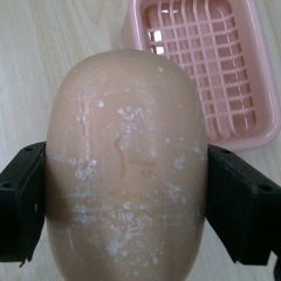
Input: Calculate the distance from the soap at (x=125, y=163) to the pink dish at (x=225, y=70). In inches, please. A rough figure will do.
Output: The distance is about 6 in.
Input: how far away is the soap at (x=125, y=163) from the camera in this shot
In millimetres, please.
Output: 70 mm.
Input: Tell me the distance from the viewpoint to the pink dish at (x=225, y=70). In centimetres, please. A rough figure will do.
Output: It's about 19 cm away.
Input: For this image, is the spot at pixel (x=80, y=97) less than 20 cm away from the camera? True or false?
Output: True
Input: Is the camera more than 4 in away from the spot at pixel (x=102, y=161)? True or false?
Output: False
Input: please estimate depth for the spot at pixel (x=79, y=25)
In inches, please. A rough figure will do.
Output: 8 in.
